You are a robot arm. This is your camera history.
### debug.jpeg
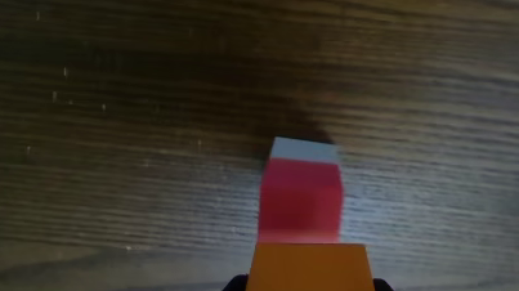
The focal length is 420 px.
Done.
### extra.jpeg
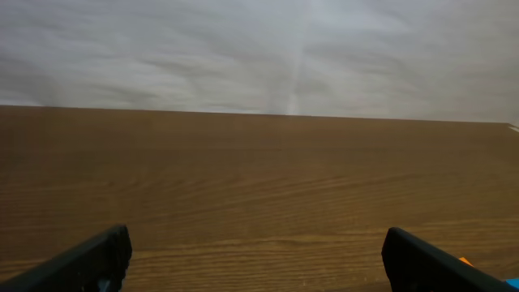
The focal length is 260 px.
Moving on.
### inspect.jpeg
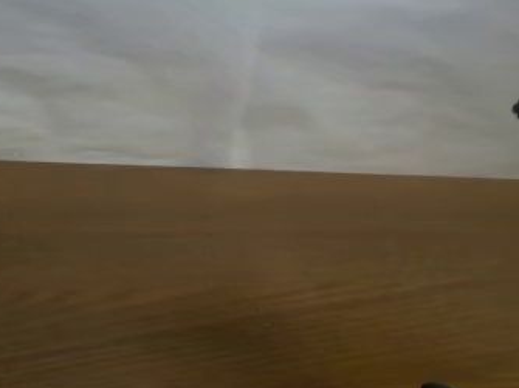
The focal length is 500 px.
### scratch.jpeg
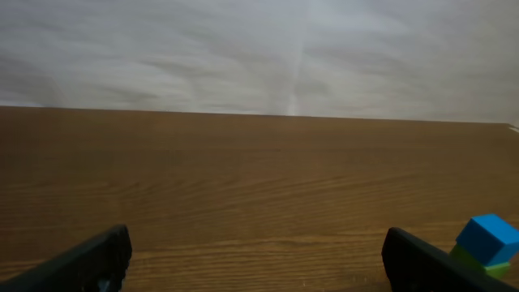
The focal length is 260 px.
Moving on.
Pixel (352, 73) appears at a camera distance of 0.651m.
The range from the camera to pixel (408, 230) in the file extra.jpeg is 0.367m.
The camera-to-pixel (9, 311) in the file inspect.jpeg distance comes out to 0.345m.
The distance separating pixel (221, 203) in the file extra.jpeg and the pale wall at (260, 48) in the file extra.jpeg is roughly 0.368m.
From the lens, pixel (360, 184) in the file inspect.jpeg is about 0.733m away.
